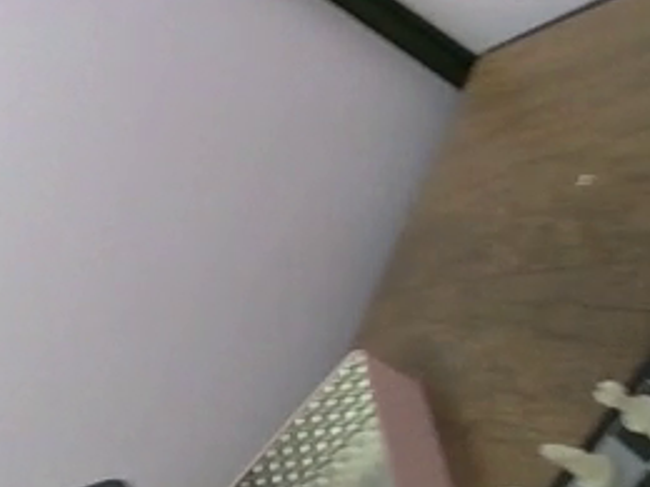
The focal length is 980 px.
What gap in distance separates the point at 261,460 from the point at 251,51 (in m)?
0.37

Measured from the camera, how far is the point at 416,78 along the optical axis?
947 mm

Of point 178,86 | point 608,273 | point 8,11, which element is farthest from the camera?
point 178,86

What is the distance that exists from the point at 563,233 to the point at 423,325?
135 millimetres

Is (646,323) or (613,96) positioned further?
(613,96)

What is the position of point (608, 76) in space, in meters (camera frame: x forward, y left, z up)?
(0.696, -0.192, 0.115)

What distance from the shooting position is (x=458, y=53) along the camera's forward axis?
3.088 ft

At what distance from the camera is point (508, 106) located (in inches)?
31.46

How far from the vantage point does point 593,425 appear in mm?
528

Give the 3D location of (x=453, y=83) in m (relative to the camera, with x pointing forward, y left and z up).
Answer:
(0.954, -0.120, 0.153)

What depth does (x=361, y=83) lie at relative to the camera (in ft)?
3.02

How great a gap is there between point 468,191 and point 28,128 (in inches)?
14.00

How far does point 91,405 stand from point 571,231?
1.288 feet

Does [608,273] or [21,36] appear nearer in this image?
[608,273]

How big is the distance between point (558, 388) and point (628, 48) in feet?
0.85

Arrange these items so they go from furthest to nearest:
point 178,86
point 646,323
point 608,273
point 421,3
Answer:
point 421,3 > point 178,86 > point 608,273 > point 646,323

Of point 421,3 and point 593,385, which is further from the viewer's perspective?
point 421,3

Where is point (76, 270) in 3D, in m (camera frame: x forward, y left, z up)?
(0.780, 0.203, -0.023)

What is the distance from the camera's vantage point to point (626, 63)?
68.5 cm

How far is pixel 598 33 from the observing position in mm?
737

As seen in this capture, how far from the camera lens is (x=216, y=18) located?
86.1cm

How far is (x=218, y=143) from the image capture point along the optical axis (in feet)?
2.78

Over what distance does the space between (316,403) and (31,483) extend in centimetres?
24.1
